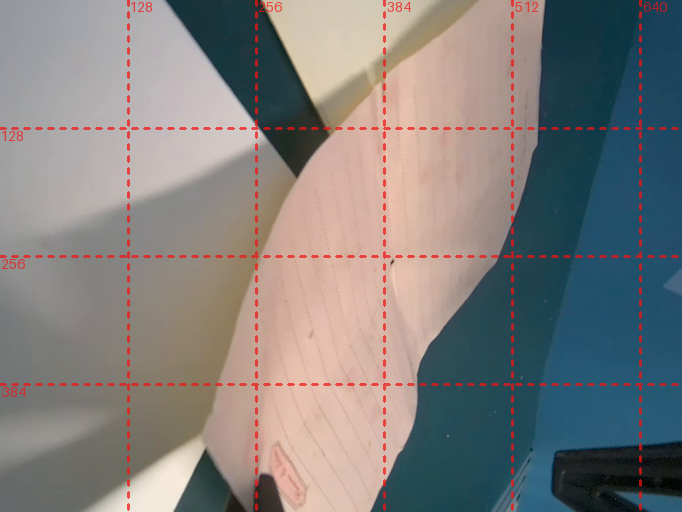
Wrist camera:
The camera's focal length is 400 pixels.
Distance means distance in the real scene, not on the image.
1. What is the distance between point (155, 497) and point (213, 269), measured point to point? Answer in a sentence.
A string stretched from point (155, 497) to point (213, 269) would measure 0.056 m.
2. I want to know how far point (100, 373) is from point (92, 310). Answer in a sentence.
The distance of point (100, 373) from point (92, 310) is about 0.014 m.
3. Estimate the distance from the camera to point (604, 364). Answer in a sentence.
In camera coordinates, point (604, 364) has a depth of 0.521 m.
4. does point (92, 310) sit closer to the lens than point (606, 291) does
Yep
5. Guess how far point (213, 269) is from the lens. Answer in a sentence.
Along the camera's viewing axis, point (213, 269) is 0.092 m out.
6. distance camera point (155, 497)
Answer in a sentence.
The z-distance from the camera to point (155, 497) is 0.093 m.
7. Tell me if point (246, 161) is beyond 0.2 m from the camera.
Nope
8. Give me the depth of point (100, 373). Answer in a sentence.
The depth of point (100, 373) is 0.074 m.
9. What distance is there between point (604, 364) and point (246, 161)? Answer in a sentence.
Taking depth into account, point (604, 364) and point (246, 161) are 0.544 m apart.
